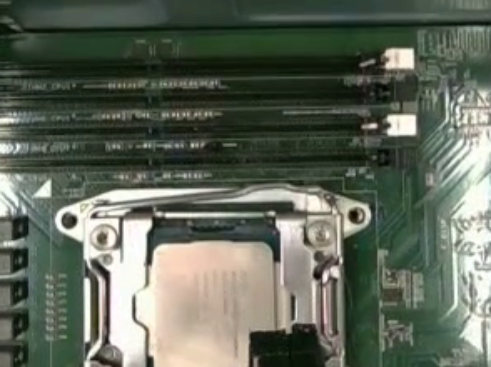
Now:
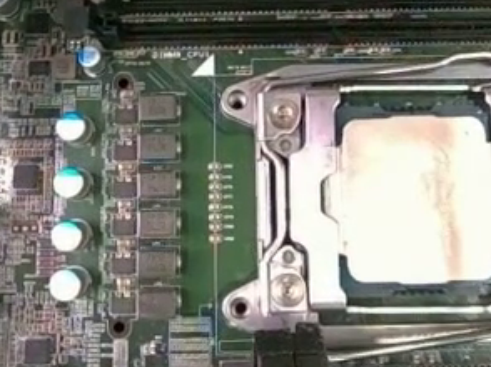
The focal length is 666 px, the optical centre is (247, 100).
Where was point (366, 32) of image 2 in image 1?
[183, 158]
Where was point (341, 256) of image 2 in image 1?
[148, 356]
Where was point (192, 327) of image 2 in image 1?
out of view
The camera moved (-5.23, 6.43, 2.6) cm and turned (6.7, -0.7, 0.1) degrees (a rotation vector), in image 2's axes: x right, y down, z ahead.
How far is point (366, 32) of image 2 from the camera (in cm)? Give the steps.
In image 1: (183, 158)
Lens distortion: small
With the camera's turn undone = (183, 158) rotated by (-6.7, 0.7, -0.1) degrees = (190, 238)
Disparity in y = 238 - 32 = 206 px
Pixels from centre = 238 - 100 = 138 px
Depth = (focal length * move down - pixels from centre * move ahead) / disparity = (666 * 6.43 - 138 * 2.6) / 206 = (4282.38 - 358.8) / 206 = 3923.58 / 206 = 19.0 cm
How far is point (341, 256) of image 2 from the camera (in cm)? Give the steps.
In image 1: (148, 356)
Lens distortion: small
With the camera's turn undone = (148, 356) rotated by (-6.7, 0.7, -0.1) degrees = (152, 450)
Disparity in y = 450 - 256 = 194 px
Pixels from centre = 450 - 100 = 350 px
Depth = (focal length * move down - pixels from centre * move ahead) / disparity = (666 * 6.43 - 350 * 2.6) / 194 = (4282.38 - 910) / 194 = 3372.38 / 194 = 17.4 cm
